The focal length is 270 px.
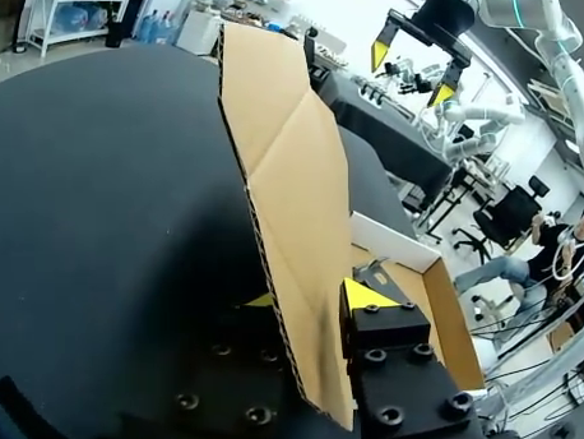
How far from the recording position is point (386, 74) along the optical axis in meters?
1.788

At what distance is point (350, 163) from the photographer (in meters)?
0.500

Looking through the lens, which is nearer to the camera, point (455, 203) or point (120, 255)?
point (120, 255)

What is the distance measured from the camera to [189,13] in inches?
108.16

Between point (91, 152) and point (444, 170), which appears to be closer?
point (91, 152)

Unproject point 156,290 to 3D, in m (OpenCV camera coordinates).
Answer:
(-0.093, 0.050, 0.163)

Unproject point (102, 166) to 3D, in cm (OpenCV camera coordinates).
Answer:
(-18.1, -4.2, 20.6)

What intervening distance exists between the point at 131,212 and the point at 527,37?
5.227 metres

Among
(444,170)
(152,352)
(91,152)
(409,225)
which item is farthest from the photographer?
(444,170)

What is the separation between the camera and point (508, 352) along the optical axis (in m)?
0.857

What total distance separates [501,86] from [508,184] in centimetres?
221.2

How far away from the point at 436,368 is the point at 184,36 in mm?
4170

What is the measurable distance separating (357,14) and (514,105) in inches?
151.71

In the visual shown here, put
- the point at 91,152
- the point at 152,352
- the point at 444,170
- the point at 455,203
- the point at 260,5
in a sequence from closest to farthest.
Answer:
the point at 152,352 → the point at 91,152 → the point at 444,170 → the point at 455,203 → the point at 260,5

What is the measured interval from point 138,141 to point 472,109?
1458 mm

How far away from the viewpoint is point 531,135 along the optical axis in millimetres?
4012

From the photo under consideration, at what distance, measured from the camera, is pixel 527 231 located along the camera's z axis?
217.1cm

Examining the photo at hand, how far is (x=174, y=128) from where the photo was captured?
0.307 metres

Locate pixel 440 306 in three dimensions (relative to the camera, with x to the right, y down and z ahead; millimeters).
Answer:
(168, 108, 269)

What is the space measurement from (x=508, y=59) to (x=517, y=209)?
345.7 centimetres

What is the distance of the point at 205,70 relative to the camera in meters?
0.528

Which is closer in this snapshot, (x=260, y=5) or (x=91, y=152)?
(x=91, y=152)

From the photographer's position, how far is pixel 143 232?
188mm
